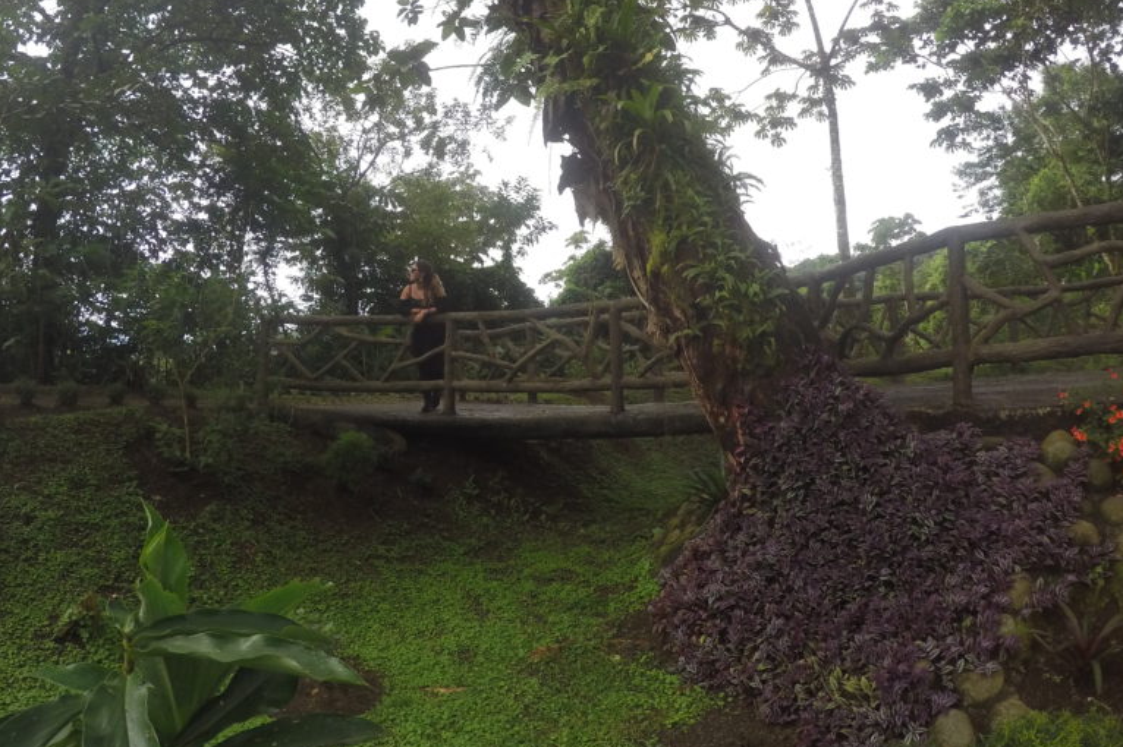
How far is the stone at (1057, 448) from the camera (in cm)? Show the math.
Endpoints: (1059, 429), (1059, 472)
Physical size ≈ 18.9 cm
Apparent size = 472 - 429 = 43 px
Focal length ≈ 990 px
Depth = focal length · physical size / apparent size = 990 · 18.9 / 43 = 435.1 cm
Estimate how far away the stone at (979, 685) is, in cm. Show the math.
Endpoints: (959, 686), (1005, 686)
Physical size ≈ 16.8 cm
Apparent size = 1005 - 959 = 46 px
Depth = focal length · physical size / apparent size = 990 · 16.8 / 46 = 361.6 cm
